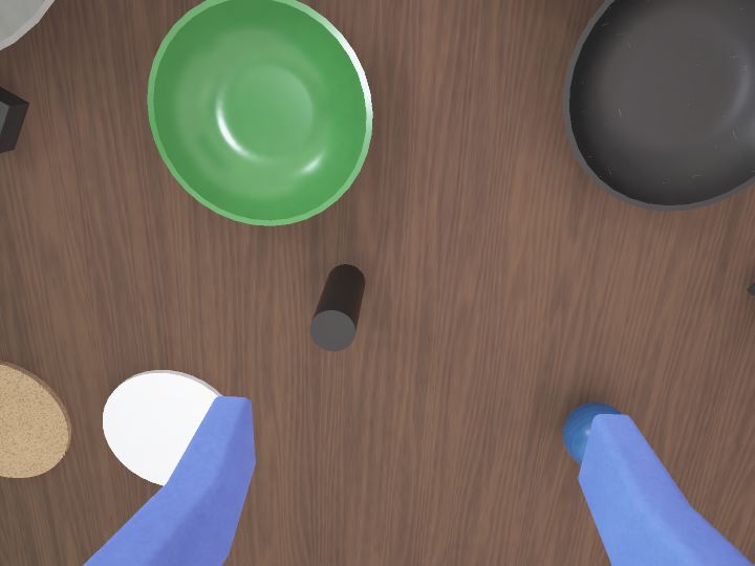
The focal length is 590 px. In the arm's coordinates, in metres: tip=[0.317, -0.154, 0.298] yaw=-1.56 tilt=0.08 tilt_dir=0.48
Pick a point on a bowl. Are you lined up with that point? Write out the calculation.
Bowl: at (260, 109)
Where the gripper would land: (415, 192)
Error right in the picture: about -0.084 m
Error up in the picture: about 0.041 m
Picture right, in the arm's axes = (cos(yaw), sin(yaw)) = (cos(-1.56), sin(-1.56)) = (0.011, -1.000)
Picture up, in the arm's axes = (-sin(yaw), cos(yaw)) = (1.000, 0.011)
Move = error right * picture right + error up * picture up = -0.084 * (0.011, -1.000) + 0.041 * (1.000, 0.011) = (0.040, 0.084) m
Goal = tip + move = (0.317, -0.154) + (0.040, 0.084) = (0.357, -0.070) m
Length of the move = sqrt(0.040^2 + 0.084^2) = 0.093 m
Lined up (within 0.02 m)? 0.093 >= 0.02, so no
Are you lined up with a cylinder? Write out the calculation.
Cylinder: at (339, 308)
Where the gripper would land: (415, 192)
Error right in the picture: about -0.033 m
Error up in the picture: about -0.045 m
Picture right, in the arm's axes = (cos(yaw), sin(yaw)) = (cos(-1.56), sin(-1.56)) = (0.011, -1.000)
Picture up, in the arm's axes = (-sin(yaw), cos(yaw)) = (1.000, 0.011)
Move = error right * picture right + error up * picture up = -0.033 * (0.011, -1.000) + (-0.045) * (1.000, 0.011) = (-0.045, 0.033) m
Goal = tip + move = (0.317, -0.154) + (-0.045, 0.033) = (0.272, -0.121) m
Length of the move = sqrt((-0.045)^2 + 0.033^2) = 0.056 m
Lined up (within 0.02 m)? 0.056 >= 0.02, so no
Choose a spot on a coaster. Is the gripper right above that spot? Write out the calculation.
Coaster: at (155, 420)
Where the gripper would land: (415, 192)
Error right in the picture: about -0.159 m
Error up in the picture: about -0.160 m
Picture right, in the arm's axes = (cos(yaw), sin(yaw)) = (cos(-1.56), sin(-1.56)) = (0.011, -1.000)
Picture up, in the arm's axes = (-sin(yaw), cos(yaw)) = (1.000, 0.011)
Move = error right * picture right + error up * picture up = -0.159 * (0.011, -1.000) + (-0.160) * (1.000, 0.011) = (-0.162, 0.157) m
Goal = tip + move = (0.317, -0.154) + (-0.162, 0.157) = (0.155, 0.003) m
Length of the move = sqrt((-0.162)^2 + 0.157^2) = 0.226 m
Lined up (within 0.02 m)? 0.226 >= 0.02, so no
